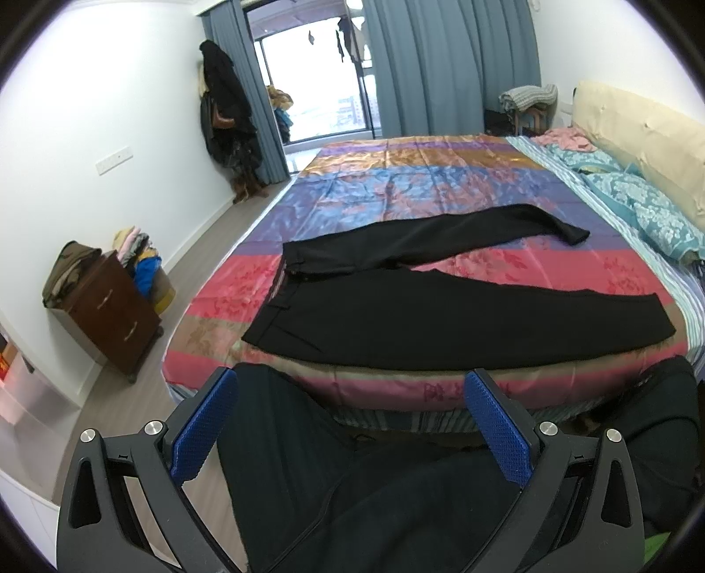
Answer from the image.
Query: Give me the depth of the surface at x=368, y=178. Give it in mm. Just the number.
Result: 1038
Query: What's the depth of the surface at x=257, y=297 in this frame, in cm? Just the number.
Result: 58.3
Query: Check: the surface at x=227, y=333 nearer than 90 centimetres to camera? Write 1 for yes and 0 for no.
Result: 1
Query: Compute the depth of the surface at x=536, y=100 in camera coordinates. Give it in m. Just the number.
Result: 1.454
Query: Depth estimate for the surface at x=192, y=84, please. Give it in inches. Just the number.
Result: 63.5
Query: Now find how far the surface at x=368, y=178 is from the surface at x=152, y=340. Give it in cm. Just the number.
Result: 141.8
